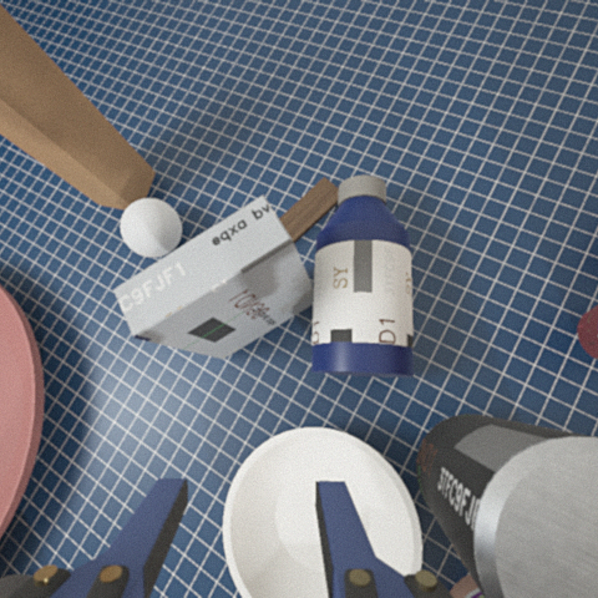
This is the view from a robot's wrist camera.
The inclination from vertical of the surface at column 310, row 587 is 52°.
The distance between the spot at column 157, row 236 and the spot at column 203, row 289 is 12.1 centimeters.
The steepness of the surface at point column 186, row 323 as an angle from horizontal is 90°.
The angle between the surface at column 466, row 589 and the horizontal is 89°.
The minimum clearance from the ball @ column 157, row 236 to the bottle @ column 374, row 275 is 10.3 centimeters.
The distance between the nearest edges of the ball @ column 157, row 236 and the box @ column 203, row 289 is 6.2 centimeters.
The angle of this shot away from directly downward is 16°.
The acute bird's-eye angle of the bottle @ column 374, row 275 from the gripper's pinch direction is 87°.
